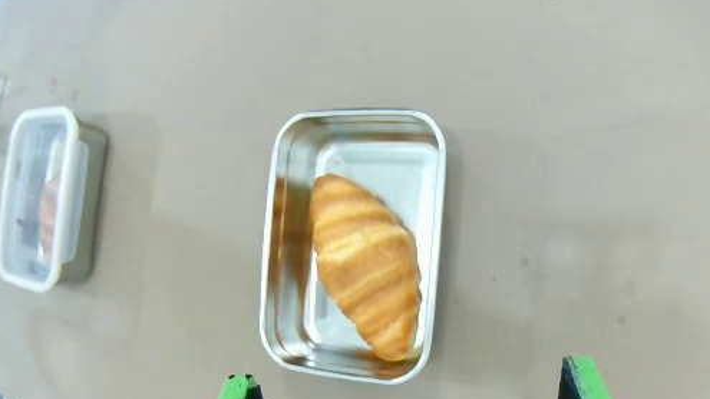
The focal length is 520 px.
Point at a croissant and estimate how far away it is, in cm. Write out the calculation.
Position in the image: (365, 250)
Edge pixels: (353, 183), (384, 360)
Apparent span = √((384 - 353)² + (360 - 183)²) = 180 px
True span ≈ 12.9 cm
Depth = focal length · true span / apparent span = 520 · 12.9 / 180 = 37.3 cm
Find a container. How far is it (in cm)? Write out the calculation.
Position in the image: (390, 152)
Edge pixels: (342, 377), (361, 111)
Apparent span = √((361 - 342)² + (377 - 111)²) = 267 px
True span ≈ 19.0 cm
Depth = focal length · true span / apparent span = 520 · 19.0 / 267 = 37.0 cm
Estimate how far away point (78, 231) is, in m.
0.456
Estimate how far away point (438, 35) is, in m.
0.384
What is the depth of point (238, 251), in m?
0.432
